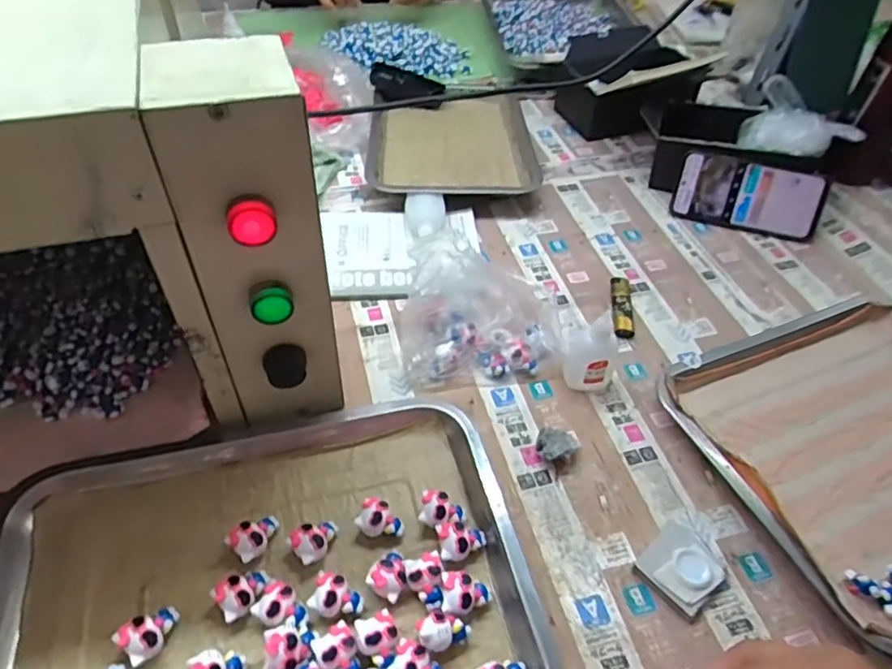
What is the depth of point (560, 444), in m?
0.491
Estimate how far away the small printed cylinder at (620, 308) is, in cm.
62.6
